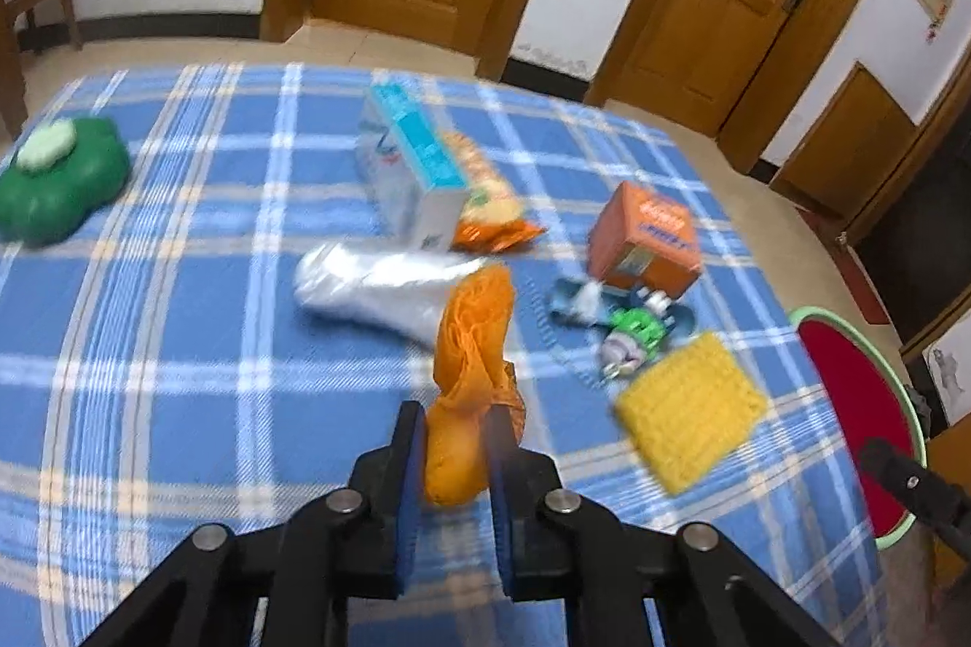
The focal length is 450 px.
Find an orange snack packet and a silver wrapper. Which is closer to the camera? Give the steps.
Orange snack packet: at (473, 376), depth ≈ 10.9 cm
Silver wrapper: at (401, 290), depth ≈ 16.2 cm
Comparison: 10.9 < 16.2
Closer: orange snack packet
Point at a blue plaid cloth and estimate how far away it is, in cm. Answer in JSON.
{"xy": [105, 392], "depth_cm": 12.9}
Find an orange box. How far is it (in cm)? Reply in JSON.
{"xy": [643, 237], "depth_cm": 19.3}
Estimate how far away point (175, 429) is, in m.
0.13
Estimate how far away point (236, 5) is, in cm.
132.1
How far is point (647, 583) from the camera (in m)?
0.06
